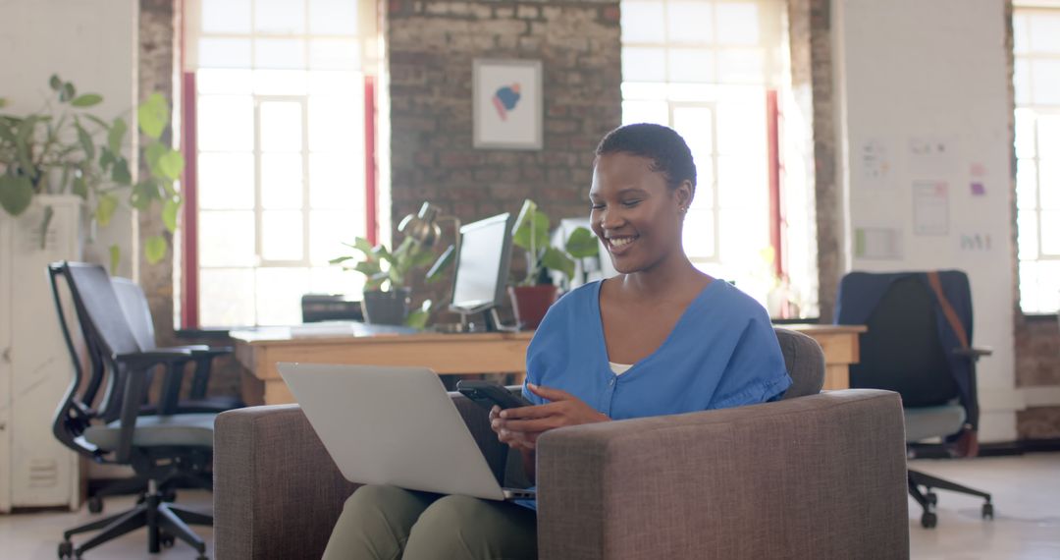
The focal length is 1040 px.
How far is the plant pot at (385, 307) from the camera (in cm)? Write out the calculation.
Opposite edges: (361, 307), (408, 307)
Real size ≈ 19.4 cm
Size in the image = 408 - 361 = 47 px
Depth = focal length · real size / size in the image = 1040 · 19.4 / 47 = 429.3 cm
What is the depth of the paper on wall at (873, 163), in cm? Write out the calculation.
Opposite edges: (875, 139), (875, 186)
Real size ≈ 25.6 cm
Size in the image = 186 - 139 = 47 px
Depth = focal length · real size / size in the image = 1040 · 25.6 / 47 = 566.5 cm
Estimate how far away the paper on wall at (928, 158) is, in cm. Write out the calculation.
Opposite edges: (908, 154), (955, 154)
Real size ≈ 26.0 cm
Size in the image = 955 - 908 = 47 px
Depth = focal length · real size / size in the image = 1040 · 26.0 / 47 = 575.3 cm
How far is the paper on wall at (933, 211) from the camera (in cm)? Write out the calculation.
Opposite edges: (931, 180), (931, 236)
Real size ≈ 30.6 cm
Size in the image = 236 - 180 = 56 px
Depth = focal length · real size / size in the image = 1040 · 30.6 / 56 = 568.3 cm
